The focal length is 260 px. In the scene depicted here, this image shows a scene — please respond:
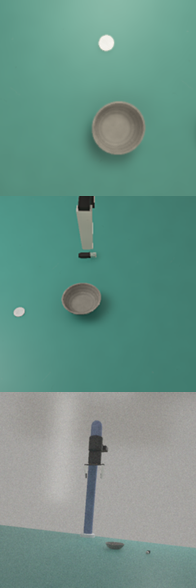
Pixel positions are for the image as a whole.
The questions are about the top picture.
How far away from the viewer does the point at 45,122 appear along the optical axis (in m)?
0.450

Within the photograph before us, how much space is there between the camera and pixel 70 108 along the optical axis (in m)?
0.459

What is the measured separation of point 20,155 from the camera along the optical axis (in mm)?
437

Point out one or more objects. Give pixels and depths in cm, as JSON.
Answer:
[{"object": "coin", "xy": [106, 42], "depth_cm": 47.7}, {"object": "bowl", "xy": [118, 127], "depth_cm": 46.5}]

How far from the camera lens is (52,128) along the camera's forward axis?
0.451 metres

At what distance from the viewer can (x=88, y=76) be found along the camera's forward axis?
1.539 feet
